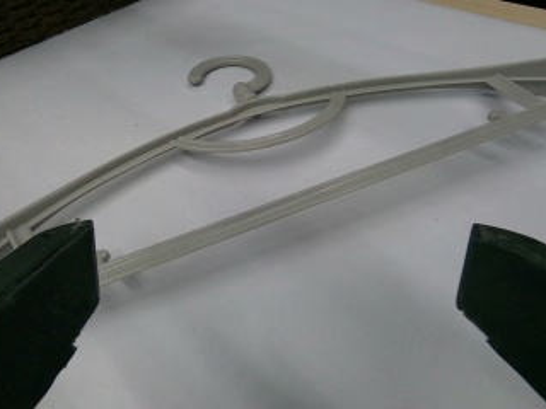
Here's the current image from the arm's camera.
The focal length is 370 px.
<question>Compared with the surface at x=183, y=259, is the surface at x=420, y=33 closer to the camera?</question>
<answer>No</answer>
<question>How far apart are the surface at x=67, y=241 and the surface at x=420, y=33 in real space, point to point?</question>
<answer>13.8 in</answer>
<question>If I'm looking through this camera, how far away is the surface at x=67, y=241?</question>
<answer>2.7 in</answer>
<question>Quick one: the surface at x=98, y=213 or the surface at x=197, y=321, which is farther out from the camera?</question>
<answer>The surface at x=98, y=213</answer>
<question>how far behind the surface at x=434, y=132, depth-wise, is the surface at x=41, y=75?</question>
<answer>2.3 in</answer>
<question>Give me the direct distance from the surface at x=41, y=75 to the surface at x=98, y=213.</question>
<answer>7.2 in</answer>
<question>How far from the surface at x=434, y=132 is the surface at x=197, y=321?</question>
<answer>7.4 in</answer>
